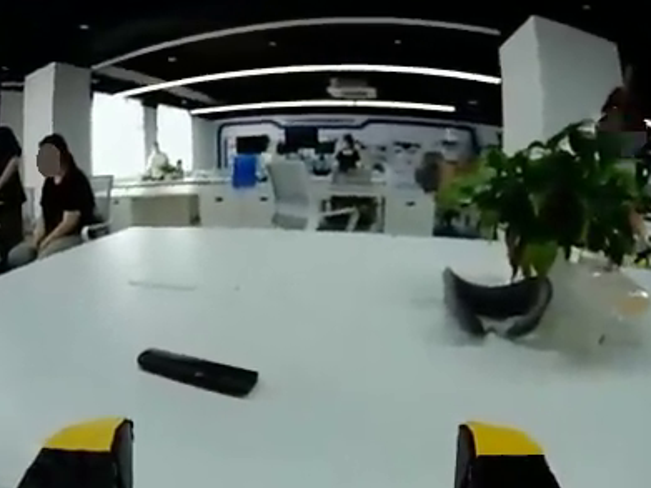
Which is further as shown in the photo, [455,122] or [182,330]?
[455,122]

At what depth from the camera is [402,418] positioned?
304 mm

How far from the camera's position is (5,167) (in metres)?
1.54

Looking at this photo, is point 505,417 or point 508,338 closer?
point 505,417

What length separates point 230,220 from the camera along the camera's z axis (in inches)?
108.58

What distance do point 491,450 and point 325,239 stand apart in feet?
3.26

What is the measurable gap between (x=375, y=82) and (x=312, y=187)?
359.9 cm

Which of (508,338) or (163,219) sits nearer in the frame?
(508,338)

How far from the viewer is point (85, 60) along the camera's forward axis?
2922 millimetres

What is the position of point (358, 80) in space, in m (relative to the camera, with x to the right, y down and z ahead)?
(0.544, -2.455, 4.889)

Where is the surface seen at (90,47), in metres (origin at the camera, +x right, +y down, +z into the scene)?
(-2.394, -2.132, 2.663)

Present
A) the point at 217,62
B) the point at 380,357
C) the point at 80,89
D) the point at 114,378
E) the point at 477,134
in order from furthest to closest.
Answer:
the point at 477,134 → the point at 217,62 → the point at 80,89 → the point at 380,357 → the point at 114,378

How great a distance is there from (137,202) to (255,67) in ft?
8.63

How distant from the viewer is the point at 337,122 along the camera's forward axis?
5.04m

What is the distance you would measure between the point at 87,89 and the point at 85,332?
13.385 ft

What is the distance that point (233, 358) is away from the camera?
0.40m

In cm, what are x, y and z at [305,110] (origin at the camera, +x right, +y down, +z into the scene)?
(-26.9, -200.7, 502.7)

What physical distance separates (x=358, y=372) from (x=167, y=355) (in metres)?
0.23

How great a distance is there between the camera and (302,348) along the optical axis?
1.428 ft

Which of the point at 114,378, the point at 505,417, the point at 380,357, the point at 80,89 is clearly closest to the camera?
the point at 505,417

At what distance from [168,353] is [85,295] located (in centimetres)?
32.1

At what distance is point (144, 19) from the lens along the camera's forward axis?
2413 mm

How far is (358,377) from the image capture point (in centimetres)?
37.6
